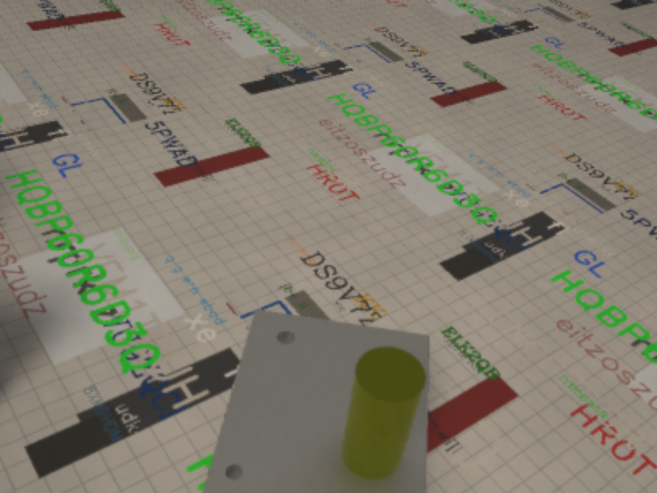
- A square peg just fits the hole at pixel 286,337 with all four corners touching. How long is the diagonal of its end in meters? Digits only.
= 0.009
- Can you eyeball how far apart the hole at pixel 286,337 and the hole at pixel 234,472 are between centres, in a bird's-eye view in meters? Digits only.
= 0.077
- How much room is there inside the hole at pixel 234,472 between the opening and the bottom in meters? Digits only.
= 0.006
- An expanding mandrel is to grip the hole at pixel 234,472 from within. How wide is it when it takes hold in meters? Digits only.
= 0.007
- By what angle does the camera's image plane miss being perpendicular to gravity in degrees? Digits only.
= 50
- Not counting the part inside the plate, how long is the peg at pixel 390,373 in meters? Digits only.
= 0.054
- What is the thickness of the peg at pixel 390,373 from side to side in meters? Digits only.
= 0.027
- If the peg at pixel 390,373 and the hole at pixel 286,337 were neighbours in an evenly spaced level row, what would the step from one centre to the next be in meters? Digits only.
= 0.074
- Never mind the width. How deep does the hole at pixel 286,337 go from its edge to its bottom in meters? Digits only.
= 0.007
